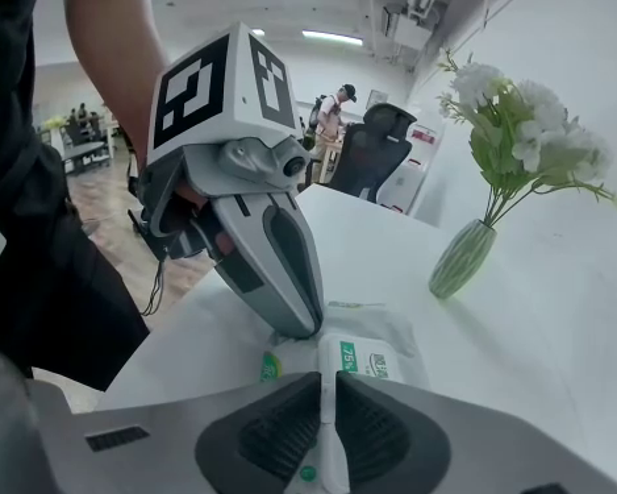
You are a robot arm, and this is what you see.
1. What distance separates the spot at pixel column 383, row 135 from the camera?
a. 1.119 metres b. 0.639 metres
a
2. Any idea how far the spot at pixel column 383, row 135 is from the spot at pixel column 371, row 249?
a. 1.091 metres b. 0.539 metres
a
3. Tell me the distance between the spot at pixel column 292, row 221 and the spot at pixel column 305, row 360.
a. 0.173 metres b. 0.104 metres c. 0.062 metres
b
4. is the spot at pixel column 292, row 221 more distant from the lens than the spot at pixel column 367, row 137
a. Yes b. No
b
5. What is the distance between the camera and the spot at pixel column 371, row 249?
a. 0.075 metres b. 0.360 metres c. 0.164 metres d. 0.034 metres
b
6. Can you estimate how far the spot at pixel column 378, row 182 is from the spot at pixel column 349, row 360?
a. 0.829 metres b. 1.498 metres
b
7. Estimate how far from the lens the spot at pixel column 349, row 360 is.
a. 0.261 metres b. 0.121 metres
b
